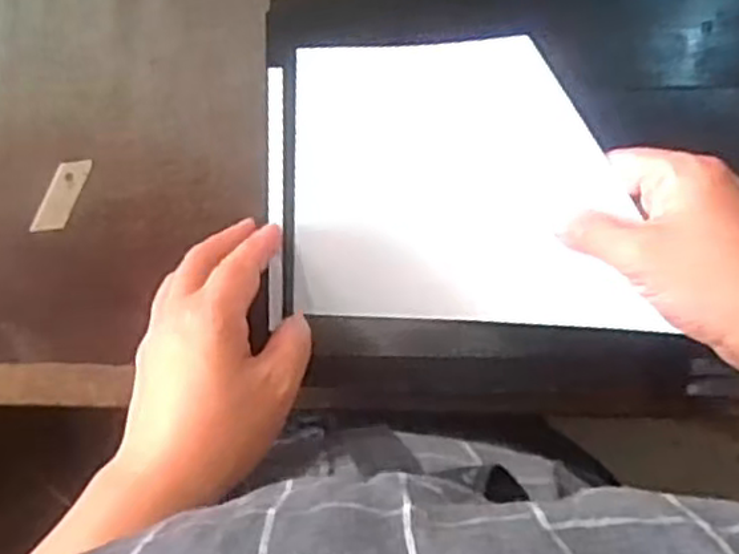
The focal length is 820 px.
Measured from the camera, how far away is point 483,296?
1.491ft

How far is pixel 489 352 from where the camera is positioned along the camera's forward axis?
0.460 m

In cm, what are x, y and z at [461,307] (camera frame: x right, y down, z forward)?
(4.3, 1.5, 45.5)

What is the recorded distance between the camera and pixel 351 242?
451 millimetres

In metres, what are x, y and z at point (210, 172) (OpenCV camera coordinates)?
(-0.091, -0.060, 0.453)

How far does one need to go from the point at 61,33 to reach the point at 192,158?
4.31 inches

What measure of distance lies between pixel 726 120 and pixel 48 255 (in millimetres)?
865

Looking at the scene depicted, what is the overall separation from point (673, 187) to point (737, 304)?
2.33 inches

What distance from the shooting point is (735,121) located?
1062 mm

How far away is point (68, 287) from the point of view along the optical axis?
45.0 centimetres

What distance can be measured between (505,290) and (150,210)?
0.196 meters

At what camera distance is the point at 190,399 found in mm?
350

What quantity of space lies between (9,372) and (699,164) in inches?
14.34

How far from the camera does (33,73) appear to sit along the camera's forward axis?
1.468 ft

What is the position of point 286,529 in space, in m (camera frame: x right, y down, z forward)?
(-0.024, 0.068, 0.227)

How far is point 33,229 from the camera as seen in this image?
443 millimetres

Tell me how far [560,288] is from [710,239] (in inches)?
3.20

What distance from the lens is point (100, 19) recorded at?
45.2 cm
